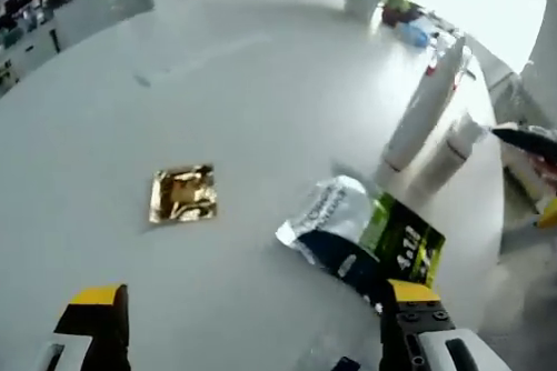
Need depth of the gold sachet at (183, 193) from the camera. 221 mm.
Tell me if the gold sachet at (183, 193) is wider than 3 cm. Yes.
